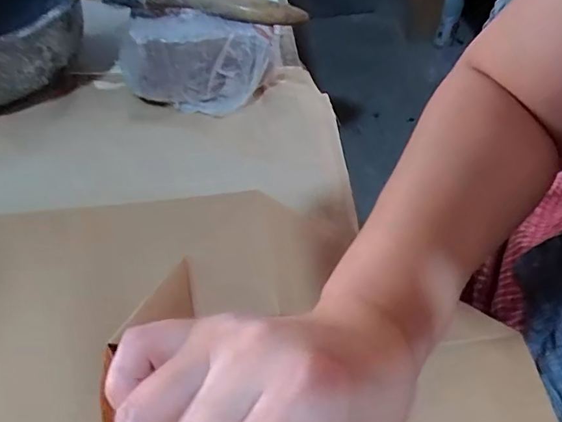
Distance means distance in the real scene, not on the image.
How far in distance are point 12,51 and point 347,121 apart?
115.9 centimetres

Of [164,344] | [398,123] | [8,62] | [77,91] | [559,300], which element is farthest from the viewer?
[398,123]

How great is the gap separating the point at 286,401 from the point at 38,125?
34.0 centimetres

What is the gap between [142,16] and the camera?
402 millimetres

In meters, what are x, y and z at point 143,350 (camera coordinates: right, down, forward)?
(-0.049, 0.049, 0.175)

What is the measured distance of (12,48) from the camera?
36.0 cm

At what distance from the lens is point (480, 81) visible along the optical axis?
0.29m

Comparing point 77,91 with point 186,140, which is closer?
point 186,140

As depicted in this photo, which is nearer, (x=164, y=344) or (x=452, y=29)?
(x=164, y=344)

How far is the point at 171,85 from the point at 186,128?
0.128 ft

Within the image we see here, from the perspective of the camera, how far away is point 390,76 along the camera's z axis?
1.59 metres

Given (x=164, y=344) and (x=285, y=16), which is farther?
(x=285, y=16)

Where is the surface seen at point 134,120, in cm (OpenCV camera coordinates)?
(-11.7, -7.2, 39.3)

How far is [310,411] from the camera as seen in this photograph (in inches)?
5.65

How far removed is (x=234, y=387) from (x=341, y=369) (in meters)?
0.03

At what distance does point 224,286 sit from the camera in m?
0.31

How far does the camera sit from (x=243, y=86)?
0.41 meters

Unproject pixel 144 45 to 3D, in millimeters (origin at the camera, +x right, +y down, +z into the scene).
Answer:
(-106, -128, 382)

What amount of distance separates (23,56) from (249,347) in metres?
0.32

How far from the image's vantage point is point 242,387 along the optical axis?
0.500 feet

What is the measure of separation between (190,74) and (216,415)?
0.991 feet

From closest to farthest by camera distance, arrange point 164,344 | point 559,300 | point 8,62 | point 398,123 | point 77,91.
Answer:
point 164,344 → point 559,300 → point 8,62 → point 77,91 → point 398,123

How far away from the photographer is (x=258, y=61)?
1.305 ft
